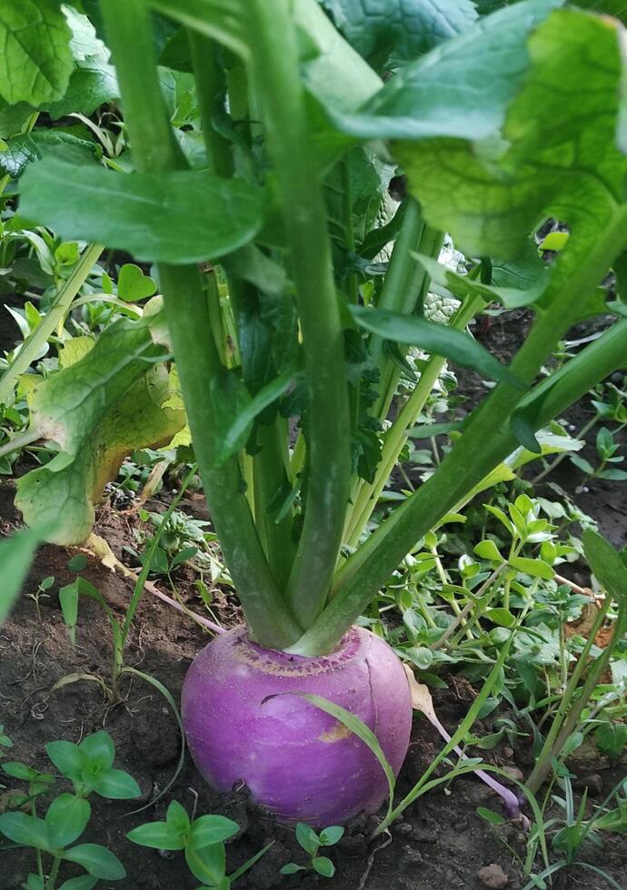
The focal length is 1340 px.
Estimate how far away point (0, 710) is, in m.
0.598
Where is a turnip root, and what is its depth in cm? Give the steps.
Location: (293, 727)
Edges: (183, 707), (408, 740)
Size in the image = sqrt((408 - 183)**2 + (740 - 707)**2) = 227 px
Real size ~ 9.5 cm
Depth = focal length * real size / size in the image = 1340 * 9.5 / 227 = 56.1 cm
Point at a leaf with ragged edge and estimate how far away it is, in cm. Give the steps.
Location: (144, 210)
Edges: (20, 193), (260, 224)
Size in the image = sqrt((260 - 20)**2 + (224 - 193)**2) = 242 px
Real size ~ 7.4 cm
Depth = focal length * real size / size in the image = 1340 * 7.4 / 242 = 41.0 cm
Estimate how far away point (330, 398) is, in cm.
46.6
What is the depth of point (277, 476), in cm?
55.3
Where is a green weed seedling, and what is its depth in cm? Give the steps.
Location: (313, 848)
Edges: (293, 874), (330, 825)
Size in the image = sqrt((330 - 293)**2 + (874 - 825)**2) = 61 px
Real size ~ 2.4 cm
Depth = focal length * real size / size in the image = 1340 * 2.4 / 61 = 52.7 cm
